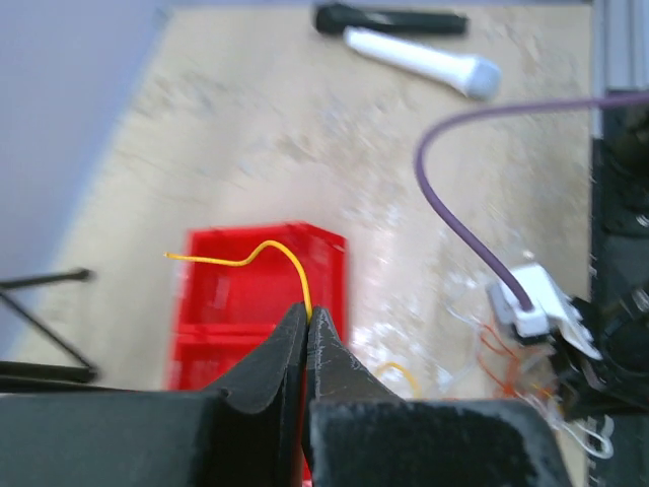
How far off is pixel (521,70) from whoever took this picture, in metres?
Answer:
0.54 m
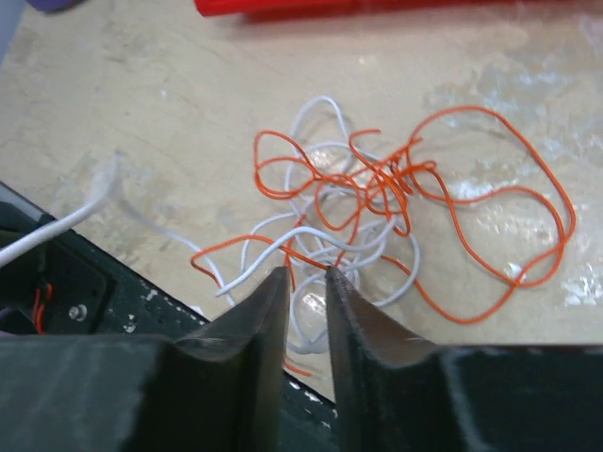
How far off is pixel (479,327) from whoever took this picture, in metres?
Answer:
0.19 m
